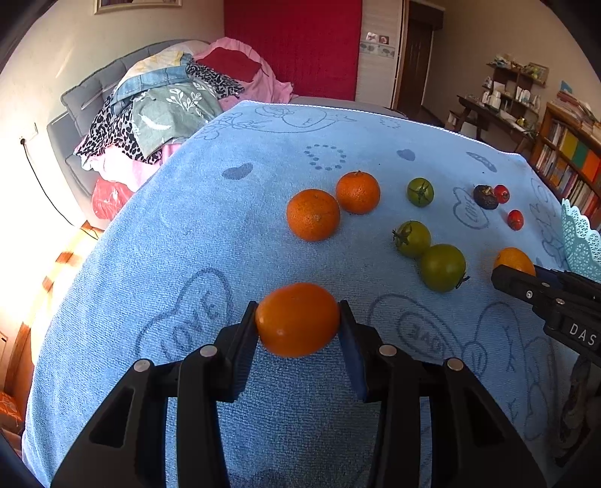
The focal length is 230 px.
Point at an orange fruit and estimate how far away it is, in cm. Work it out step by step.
Pixel: (297, 319)
Edge pixels: (257, 330), (338, 309)
Span in the image = sqrt((338 - 257)^2 + (330 - 309)^2) = 84 px
True span: about 3.8 cm
Depth = focal length * true span / span in the image = 230 * 3.8 / 84 = 10.4 cm
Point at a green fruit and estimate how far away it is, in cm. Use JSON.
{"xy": [412, 238], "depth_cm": 15.2}
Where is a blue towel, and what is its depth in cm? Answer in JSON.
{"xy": [203, 241], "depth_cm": 16.7}
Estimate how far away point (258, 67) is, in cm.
136.5
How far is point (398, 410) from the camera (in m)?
0.046
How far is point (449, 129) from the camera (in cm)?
219.8
